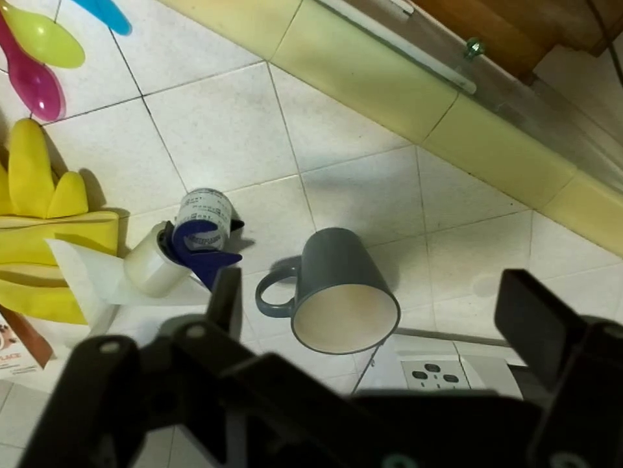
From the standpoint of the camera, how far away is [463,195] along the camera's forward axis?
1.578 ft

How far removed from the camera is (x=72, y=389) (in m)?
0.091

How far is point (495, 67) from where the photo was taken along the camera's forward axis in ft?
4.153

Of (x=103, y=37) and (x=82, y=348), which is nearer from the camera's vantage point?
(x=82, y=348)

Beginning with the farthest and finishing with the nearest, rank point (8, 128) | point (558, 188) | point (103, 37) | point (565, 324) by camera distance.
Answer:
point (558, 188) > point (8, 128) > point (103, 37) > point (565, 324)

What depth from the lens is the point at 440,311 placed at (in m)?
0.585

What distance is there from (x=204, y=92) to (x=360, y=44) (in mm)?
131

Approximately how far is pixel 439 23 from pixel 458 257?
2.874ft

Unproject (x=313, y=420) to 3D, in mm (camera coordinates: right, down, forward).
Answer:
(0, 31, 81)

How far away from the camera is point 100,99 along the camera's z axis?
1.274 ft

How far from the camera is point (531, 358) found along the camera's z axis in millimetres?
144

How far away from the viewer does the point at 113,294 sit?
42.5cm

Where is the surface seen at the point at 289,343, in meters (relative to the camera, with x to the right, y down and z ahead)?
(-0.028, 0.138, 0.600)

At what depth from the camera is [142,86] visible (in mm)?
385

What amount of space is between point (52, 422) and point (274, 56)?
34.0cm

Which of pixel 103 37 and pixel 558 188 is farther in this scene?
pixel 558 188

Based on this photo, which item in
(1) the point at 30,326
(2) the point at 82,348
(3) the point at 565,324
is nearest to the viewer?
(2) the point at 82,348

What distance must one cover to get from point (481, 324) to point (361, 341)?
0.224 m

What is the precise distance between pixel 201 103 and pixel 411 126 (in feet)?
0.600

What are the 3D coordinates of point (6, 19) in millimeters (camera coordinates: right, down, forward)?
(-226, -159, 340)

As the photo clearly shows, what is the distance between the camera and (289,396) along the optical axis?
86 millimetres

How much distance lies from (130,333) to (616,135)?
42.30 inches

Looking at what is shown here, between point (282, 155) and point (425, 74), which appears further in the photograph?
point (282, 155)
